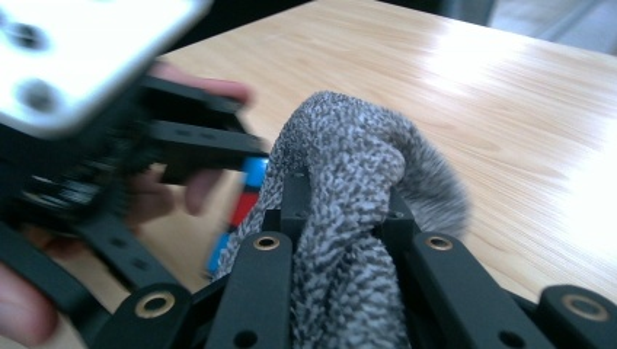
Of the spot at pixel x=521, y=54 and the sock seen at x=349, y=191, the one nearer the lens is the sock seen at x=349, y=191.
Comparing how far the spot at pixel x=555, y=246 and the spot at pixel x=191, y=135 are from the camera, the farther is the spot at pixel x=555, y=246.
distance from the spot at pixel x=521, y=54 to the spot at pixel x=379, y=272 is roughly 43.4 cm
